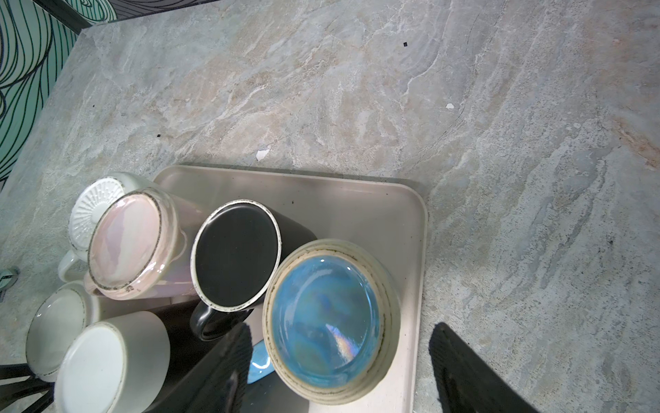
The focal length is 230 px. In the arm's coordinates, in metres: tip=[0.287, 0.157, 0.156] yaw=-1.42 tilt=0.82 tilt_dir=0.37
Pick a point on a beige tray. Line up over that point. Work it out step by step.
Beige tray: at (372, 214)
Spot straight below the gripper: (353, 324)
Offset right in the picture ≈ 0.004 m
Offset up in the picture ≈ 0.093 m
Picture right, in the arm's axes = (cos(yaw), sin(yaw)) = (cos(-1.42), sin(-1.42)) = (0.150, -0.989)
Picture up, in the arm's axes = (-sin(yaw), cos(yaw)) = (0.989, 0.150)
Move = offset right × picture right + offset up × picture up = 0.004 × (0.150, -0.989) + 0.093 × (0.989, 0.150) = (0.093, 0.010) m
New position = tip + move = (0.287, 0.157) + (0.093, 0.010) = (0.380, 0.167) m
Distance to move = √(0.093² + 0.010²) = 0.094 m
Lined up to begin with (within 0.02 m)? 0.094 ≥ 0.02, so no
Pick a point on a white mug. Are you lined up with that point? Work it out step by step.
White mug: at (72, 308)
Spot straight below the gripper: (353, 324)
Offset right in the picture ≈ -0.283 m
Offset up in the picture ≈ 0.000 m
Picture right, in the arm's axes = (cos(yaw), sin(yaw)) = (cos(-1.42), sin(-1.42)) = (0.150, -0.989)
Picture up, in the arm's axes = (-sin(yaw), cos(yaw)) = (0.989, 0.150)
Move = offset right × picture right + offset up × picture up = -0.283 × (0.150, -0.989) + 0.000 × (0.989, 0.150) = (-0.042, 0.280) m
New position = tip + move = (0.287, 0.157) + (-0.042, 0.280) = (0.245, 0.437) m
Distance to move = √((-0.042)² + 0.280²) = 0.283 m
Lined up (within 0.02 m)? 0.283 ≥ 0.02, so no
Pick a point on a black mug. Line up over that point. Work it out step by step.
Black mug: at (246, 238)
Spot straight below the gripper: (353, 324)
Offset right in the picture ≈ -0.089 m
Offset up in the picture ≈ 0.053 m
Picture right, in the arm's axes = (cos(yaw), sin(yaw)) = (cos(-1.42), sin(-1.42)) = (0.150, -0.989)
Picture up, in the arm's axes = (-sin(yaw), cos(yaw)) = (0.989, 0.150)
Move = offset right × picture right + offset up × picture up = -0.089 × (0.150, -0.989) + 0.053 × (0.989, 0.150) = (0.039, 0.096) m
New position = tip + move = (0.287, 0.157) + (0.039, 0.096) = (0.326, 0.253) m
Distance to move = √(0.039² + 0.096²) = 0.104 m
Lined up to begin with (within 0.02 m)? 0.104 ≥ 0.02, so no
